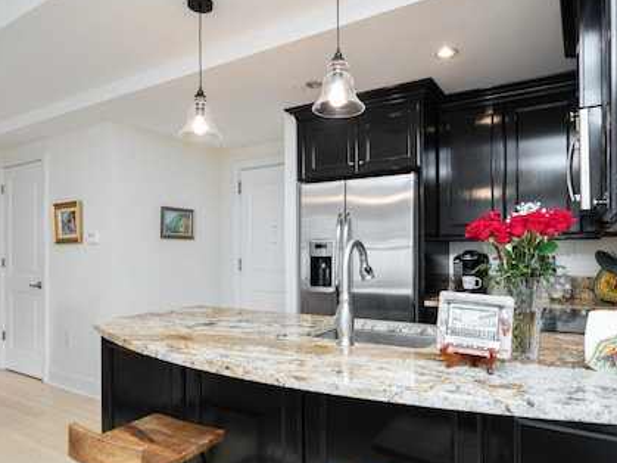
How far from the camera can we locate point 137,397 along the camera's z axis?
194cm

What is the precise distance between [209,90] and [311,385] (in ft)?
8.22

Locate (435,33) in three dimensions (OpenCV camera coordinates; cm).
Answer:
(65, -100, 229)

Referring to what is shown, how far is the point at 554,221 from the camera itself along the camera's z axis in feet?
4.08

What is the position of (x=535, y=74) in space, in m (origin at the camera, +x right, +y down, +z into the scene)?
(1.43, -0.98, 2.82)

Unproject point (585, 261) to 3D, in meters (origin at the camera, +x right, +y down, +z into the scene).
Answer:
(1.99, 0.22, 3.13)

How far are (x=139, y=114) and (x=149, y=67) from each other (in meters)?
0.73

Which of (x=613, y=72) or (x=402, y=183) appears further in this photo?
(x=402, y=183)

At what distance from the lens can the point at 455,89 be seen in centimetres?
309

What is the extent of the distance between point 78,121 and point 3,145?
135 cm

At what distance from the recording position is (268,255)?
4.58 metres

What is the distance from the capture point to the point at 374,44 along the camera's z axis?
2.43 m

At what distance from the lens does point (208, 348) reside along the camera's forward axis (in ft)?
4.95

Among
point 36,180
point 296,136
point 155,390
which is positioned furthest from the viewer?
point 36,180

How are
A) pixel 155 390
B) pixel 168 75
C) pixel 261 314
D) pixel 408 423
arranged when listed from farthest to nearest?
pixel 168 75 → pixel 261 314 → pixel 155 390 → pixel 408 423

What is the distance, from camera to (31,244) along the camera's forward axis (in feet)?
14.8

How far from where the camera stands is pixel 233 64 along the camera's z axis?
2.71 meters

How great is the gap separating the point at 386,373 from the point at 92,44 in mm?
2549

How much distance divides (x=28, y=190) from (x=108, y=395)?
11.0 feet

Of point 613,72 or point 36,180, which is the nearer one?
point 613,72

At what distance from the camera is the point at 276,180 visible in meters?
4.56

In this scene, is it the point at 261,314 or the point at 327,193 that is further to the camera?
the point at 327,193

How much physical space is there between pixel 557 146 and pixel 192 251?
10.9 feet
